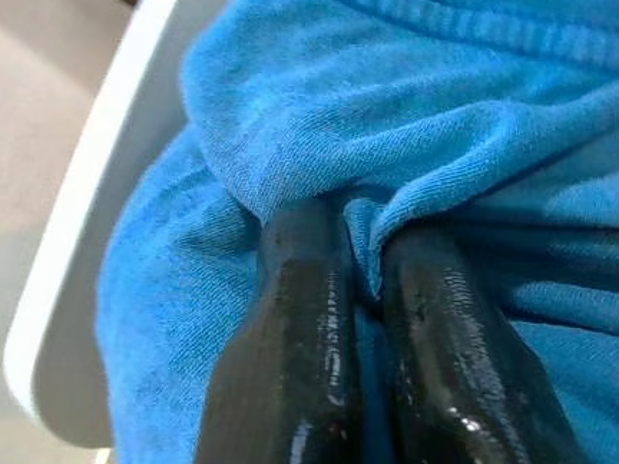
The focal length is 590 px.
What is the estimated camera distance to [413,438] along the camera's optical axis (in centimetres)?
6.4

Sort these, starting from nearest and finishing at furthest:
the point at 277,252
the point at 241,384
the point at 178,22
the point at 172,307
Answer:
the point at 241,384
the point at 277,252
the point at 172,307
the point at 178,22

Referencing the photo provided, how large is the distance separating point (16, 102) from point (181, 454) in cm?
81.7

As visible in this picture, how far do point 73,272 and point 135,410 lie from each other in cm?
14.1

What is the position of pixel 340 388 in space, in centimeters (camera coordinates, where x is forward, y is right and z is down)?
(6.0, 0.3, 1.6)

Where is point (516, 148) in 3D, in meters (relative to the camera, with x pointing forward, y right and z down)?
(0.088, 0.032, -0.013)

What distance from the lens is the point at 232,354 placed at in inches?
2.67

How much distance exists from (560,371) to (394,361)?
0.096 feet

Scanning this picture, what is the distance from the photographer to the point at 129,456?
0.10 meters

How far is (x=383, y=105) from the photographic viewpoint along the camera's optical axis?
102mm

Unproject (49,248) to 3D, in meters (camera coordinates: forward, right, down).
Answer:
(0.242, -0.107, 0.007)

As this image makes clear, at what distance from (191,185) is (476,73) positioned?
0.198ft

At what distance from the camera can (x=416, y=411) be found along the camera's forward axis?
6.4 centimetres

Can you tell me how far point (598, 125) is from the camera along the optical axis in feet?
0.30

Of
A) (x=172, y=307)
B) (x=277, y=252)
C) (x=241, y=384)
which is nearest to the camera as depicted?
(x=241, y=384)

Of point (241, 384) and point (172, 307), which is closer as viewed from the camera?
point (241, 384)

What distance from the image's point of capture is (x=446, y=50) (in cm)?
11.1

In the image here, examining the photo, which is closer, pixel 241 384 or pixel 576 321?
pixel 241 384

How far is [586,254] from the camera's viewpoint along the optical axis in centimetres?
8.8

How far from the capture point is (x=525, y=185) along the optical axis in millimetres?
91

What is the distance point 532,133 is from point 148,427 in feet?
0.26

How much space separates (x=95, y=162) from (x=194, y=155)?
130 millimetres

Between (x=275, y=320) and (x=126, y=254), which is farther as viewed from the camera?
(x=126, y=254)
